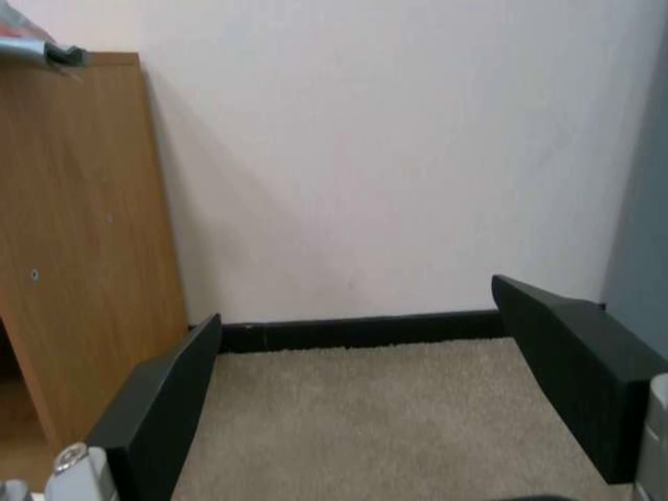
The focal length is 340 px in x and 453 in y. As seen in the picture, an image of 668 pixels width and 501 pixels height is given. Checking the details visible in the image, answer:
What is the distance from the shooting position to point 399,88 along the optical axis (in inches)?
22.29

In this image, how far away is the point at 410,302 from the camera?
699mm

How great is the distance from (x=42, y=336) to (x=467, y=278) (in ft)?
2.18

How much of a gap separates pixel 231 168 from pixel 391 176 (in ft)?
0.94

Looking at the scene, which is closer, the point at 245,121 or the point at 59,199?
the point at 59,199

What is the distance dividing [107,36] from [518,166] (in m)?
0.71

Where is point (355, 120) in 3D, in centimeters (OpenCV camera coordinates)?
(3.7, -17.0, 58.1)

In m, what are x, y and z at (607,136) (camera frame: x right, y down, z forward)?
(0.489, -0.155, 0.599)

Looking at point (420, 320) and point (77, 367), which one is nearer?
point (77, 367)

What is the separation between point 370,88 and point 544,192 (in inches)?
14.19

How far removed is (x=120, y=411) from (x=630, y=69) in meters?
0.78

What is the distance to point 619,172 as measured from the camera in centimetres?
61.8

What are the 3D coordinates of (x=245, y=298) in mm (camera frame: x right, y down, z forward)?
(-182, 71, 688)

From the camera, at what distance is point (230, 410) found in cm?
62.8

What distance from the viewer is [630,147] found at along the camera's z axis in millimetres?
602

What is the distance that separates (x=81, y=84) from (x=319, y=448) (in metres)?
0.52

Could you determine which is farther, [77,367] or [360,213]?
[360,213]

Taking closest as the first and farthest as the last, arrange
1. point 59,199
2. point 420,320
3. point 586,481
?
point 59,199, point 586,481, point 420,320

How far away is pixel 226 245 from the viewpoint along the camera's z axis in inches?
25.53

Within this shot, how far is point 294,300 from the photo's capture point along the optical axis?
693mm

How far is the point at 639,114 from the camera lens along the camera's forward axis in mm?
583

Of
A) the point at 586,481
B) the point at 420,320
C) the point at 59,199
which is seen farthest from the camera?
the point at 420,320

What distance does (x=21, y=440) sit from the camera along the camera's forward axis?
46.3 centimetres
